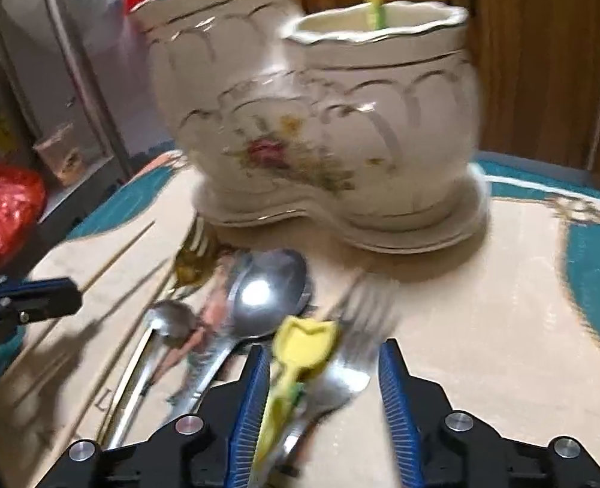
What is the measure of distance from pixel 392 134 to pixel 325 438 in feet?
0.393

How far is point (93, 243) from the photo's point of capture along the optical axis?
267 millimetres

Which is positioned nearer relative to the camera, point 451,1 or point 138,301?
point 138,301

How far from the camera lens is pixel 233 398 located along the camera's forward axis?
91 millimetres

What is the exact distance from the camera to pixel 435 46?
116 mm

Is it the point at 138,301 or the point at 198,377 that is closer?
the point at 198,377

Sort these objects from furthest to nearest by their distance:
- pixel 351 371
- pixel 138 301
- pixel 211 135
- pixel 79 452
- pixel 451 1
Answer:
1. pixel 451 1
2. pixel 138 301
3. pixel 211 135
4. pixel 351 371
5. pixel 79 452

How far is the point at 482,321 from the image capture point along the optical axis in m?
0.150

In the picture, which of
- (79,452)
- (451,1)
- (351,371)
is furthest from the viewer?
(451,1)

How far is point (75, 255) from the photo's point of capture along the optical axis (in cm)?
26.0

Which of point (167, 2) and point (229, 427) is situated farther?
point (167, 2)

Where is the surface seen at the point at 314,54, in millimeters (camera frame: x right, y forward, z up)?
(4, 127, 72)

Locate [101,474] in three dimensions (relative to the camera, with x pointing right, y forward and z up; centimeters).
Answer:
(-4.5, 6.1, -5.0)

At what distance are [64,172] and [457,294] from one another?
0.569 meters

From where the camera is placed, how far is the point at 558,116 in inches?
30.88

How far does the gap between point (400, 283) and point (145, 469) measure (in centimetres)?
14.5

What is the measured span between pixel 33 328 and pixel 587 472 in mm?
302

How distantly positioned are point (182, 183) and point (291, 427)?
0.744ft

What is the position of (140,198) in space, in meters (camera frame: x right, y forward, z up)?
(-0.137, 0.295, 0.040)

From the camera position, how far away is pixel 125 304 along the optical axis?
8.28 inches

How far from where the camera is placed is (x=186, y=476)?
61mm

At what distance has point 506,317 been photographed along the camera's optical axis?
147 millimetres

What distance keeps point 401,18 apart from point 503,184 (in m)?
0.125
